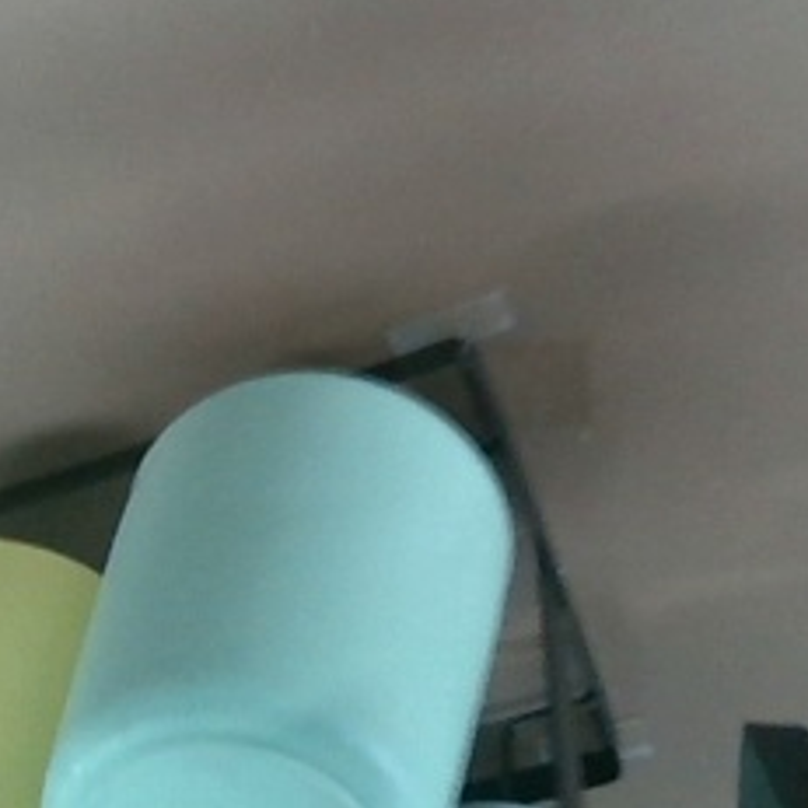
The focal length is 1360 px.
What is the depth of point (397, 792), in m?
0.191
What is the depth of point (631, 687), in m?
0.372
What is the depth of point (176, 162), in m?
0.329
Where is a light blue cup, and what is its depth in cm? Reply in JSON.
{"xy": [274, 701], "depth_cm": 18.9}
